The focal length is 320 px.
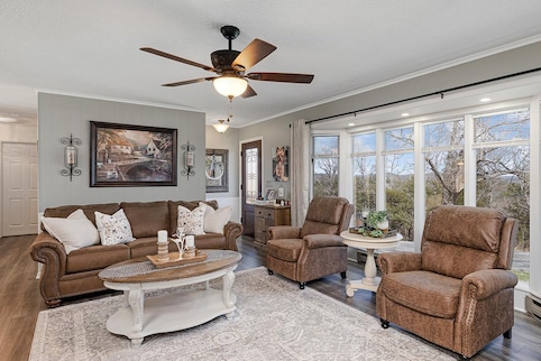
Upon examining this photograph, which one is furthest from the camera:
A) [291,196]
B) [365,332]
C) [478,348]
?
[291,196]

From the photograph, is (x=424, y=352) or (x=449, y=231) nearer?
(x=424, y=352)

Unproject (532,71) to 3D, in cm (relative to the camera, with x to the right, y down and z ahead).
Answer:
(235, -98, 266)

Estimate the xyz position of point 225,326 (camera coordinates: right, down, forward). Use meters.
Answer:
(-0.39, 1.32, 3.00)

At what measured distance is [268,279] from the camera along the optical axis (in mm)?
4276

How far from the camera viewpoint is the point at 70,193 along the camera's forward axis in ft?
16.7

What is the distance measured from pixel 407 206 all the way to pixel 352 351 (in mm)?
2578

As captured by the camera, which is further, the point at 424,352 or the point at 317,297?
the point at 317,297

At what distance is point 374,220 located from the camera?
11.8 feet

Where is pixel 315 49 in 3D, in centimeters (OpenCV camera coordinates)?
(47, -131, 317)

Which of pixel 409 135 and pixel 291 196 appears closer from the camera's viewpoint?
pixel 409 135

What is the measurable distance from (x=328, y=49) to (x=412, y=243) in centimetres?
289

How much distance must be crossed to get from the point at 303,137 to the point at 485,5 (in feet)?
11.2

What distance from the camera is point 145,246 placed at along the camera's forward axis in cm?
426

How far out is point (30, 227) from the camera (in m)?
8.08

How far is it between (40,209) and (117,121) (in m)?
1.65

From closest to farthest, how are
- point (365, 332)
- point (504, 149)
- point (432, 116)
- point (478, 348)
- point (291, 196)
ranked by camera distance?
1. point (478, 348)
2. point (365, 332)
3. point (504, 149)
4. point (432, 116)
5. point (291, 196)

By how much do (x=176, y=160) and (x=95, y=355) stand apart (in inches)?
145

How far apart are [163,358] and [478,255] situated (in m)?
2.70

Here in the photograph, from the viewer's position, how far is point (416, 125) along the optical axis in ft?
14.1

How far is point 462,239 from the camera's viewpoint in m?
2.83

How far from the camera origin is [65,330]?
308cm

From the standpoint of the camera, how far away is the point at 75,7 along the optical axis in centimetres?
250
